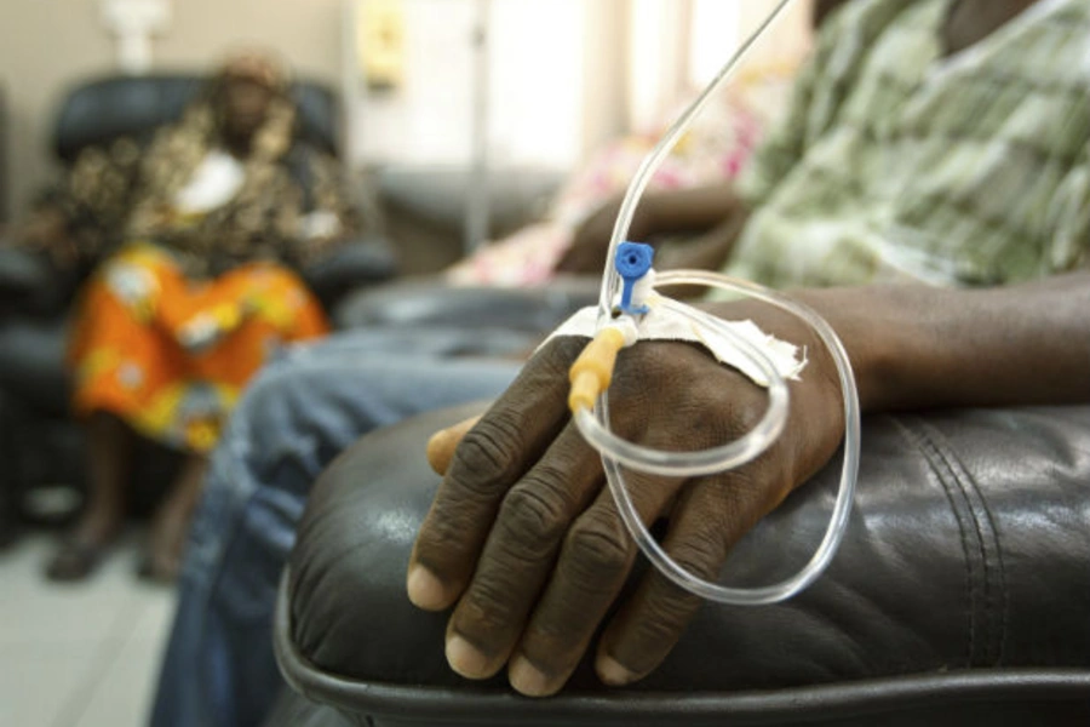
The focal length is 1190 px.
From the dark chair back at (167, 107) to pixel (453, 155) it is 0.7 m.
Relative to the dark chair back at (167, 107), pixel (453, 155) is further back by 0.4 m.
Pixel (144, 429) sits 1.9 m from the camera.
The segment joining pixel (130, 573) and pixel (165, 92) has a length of 1.2 m.
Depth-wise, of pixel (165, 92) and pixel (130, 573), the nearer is pixel (130, 573).
